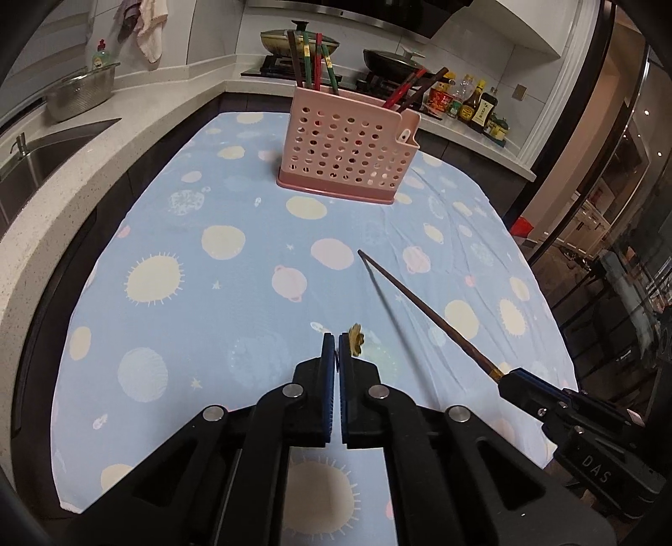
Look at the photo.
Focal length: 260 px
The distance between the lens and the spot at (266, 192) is 33 cm.
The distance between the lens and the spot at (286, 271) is 25 cm.
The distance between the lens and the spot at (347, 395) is 8 cm.
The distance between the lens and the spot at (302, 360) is 20 cm.
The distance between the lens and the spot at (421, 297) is 28 cm.
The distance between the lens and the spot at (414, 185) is 46 cm.
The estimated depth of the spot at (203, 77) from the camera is 57 cm.
